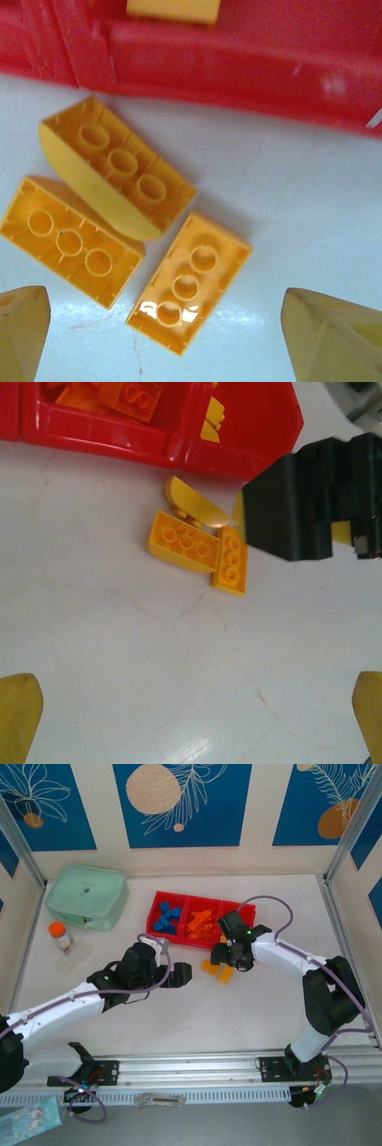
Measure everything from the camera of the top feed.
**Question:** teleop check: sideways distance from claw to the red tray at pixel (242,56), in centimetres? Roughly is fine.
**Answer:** right 2 centimetres

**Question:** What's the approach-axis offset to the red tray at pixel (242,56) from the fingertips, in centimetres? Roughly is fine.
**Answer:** 3 centimetres

